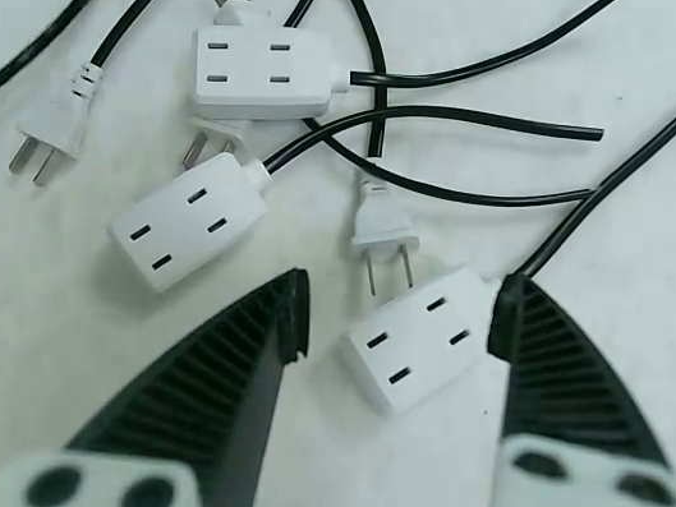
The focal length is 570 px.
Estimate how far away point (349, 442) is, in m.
0.19
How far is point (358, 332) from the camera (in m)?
0.18
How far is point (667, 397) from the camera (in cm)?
18.6
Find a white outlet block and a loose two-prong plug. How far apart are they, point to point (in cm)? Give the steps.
White outlet block: pixel (419, 339), depth ≈ 17.6 cm
Loose two-prong plug: pixel (384, 225), depth ≈ 20.0 cm
Gap across the image ≈ 3.5 cm
Depth gap = 20.0 - 17.6 = 2.4 cm
Straight-line distance = sqrt(gap across the image^2 + depth gap^2) = sqrt(3.5^2 + 2.4^2) = 4.2 cm
